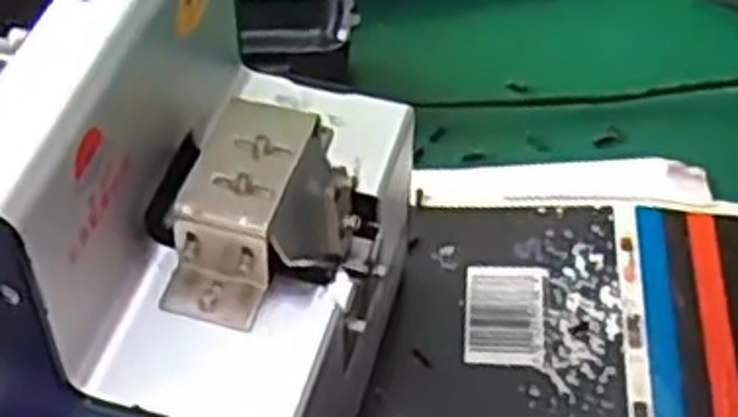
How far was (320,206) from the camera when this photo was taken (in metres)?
0.317

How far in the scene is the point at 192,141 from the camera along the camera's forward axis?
1.083ft

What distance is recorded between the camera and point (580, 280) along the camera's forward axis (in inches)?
15.62

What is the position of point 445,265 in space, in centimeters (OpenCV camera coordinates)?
(2.6, 2.0, 40.7)

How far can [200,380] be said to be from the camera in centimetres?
30.6

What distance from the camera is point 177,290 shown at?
11.97 inches

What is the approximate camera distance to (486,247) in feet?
1.341

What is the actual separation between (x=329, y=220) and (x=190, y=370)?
55 mm

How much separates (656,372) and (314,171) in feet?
0.438

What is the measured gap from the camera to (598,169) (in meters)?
0.428

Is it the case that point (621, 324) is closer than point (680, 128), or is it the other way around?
point (621, 324)

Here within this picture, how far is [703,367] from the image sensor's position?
372mm

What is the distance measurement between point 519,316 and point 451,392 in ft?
0.122

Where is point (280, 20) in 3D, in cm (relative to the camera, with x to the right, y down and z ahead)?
(-3.7, -7.8, 47.4)

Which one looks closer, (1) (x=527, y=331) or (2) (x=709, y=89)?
(1) (x=527, y=331)

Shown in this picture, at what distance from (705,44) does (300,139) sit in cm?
24.2

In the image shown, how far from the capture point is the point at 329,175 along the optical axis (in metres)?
0.321

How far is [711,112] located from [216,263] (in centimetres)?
23.2

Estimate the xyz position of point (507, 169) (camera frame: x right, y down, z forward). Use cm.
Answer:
(5.1, -1.5, 43.3)

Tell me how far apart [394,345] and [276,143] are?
0.344 feet

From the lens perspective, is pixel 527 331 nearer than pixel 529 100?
Yes
